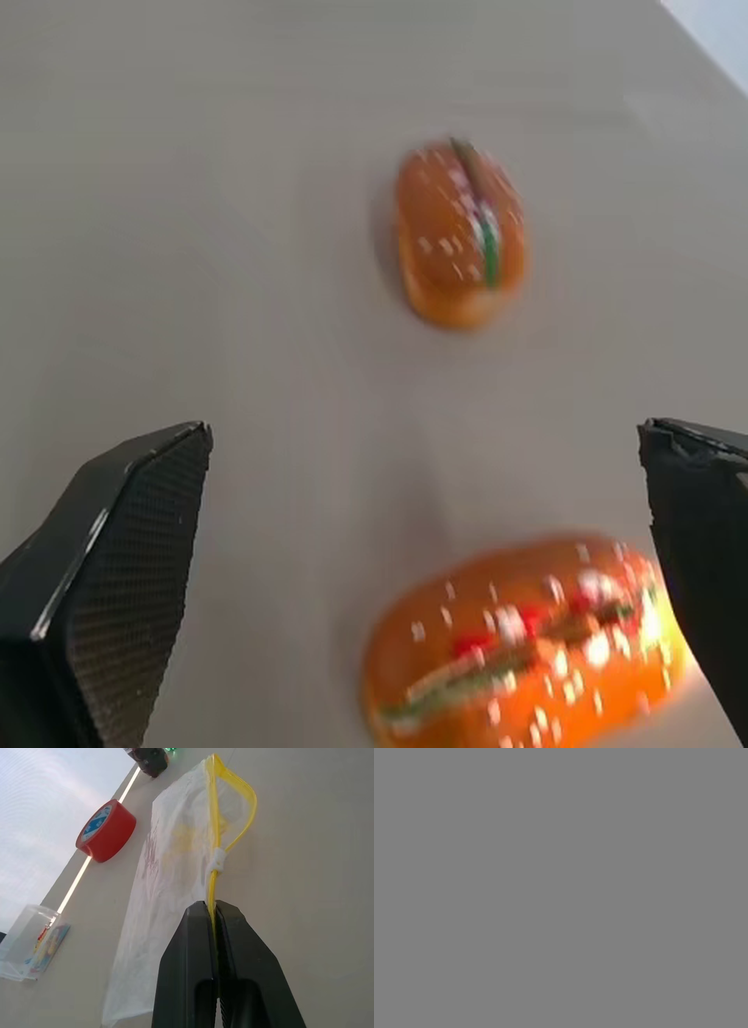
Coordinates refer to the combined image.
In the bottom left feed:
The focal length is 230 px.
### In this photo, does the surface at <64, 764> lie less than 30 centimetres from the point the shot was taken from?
no

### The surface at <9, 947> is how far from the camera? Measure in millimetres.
Measured from the camera, the surface at <9, 947> is 344 millimetres away.

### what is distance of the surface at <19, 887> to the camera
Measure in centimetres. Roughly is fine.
In this image, the depth of the surface at <19, 887> is roughly 62 centimetres.

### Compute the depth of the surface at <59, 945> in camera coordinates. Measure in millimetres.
In this image, the depth of the surface at <59, 945> is roughly 325 millimetres.

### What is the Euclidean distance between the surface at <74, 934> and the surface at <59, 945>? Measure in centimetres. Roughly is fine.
Between the surface at <74, 934> and the surface at <59, 945>, the distance is 3 centimetres.

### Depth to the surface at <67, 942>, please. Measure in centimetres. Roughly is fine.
Seen from the camera, the surface at <67, 942> lies at a depth of 32 centimetres.

